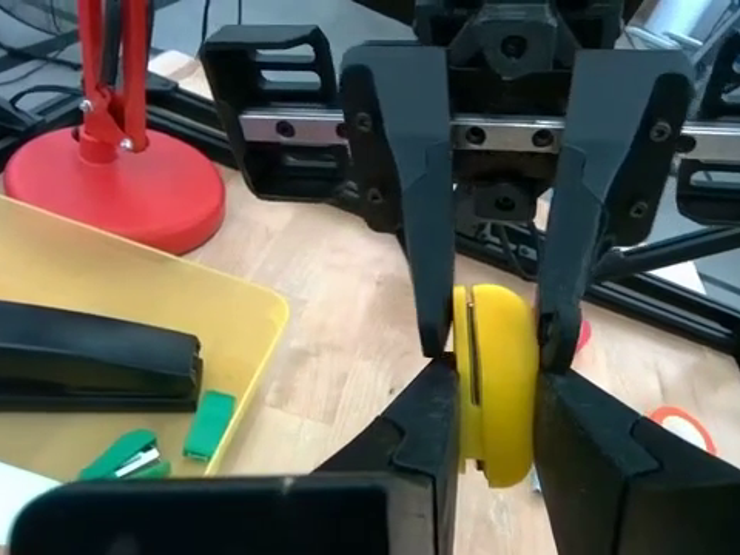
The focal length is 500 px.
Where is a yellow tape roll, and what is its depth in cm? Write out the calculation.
Pixel: (497, 353)
Edges: (495, 285), (495, 486)
Size in the image = 486 - 285 = 201 px
Physical size ~ 4.2 cm
Depth = focal length * physical size / size in the image = 500 * 4.2 / 201 = 10.4 cm
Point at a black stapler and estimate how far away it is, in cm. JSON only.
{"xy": [37, 356], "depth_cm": 24.7}
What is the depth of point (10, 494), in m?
0.20
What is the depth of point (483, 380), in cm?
9.9
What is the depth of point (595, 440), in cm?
6.8
